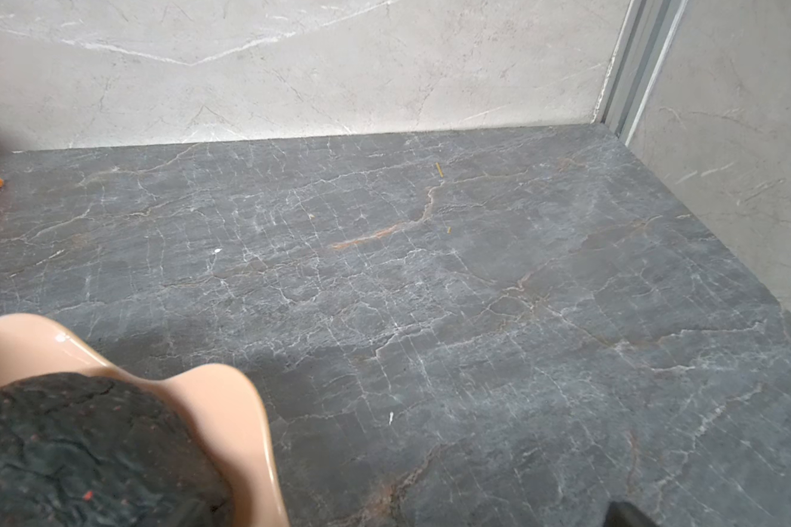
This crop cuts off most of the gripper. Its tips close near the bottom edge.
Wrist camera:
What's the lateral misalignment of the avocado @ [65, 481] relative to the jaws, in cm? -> 8.8 centimetres left
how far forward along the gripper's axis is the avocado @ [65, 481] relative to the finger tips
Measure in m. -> around 0.006 metres
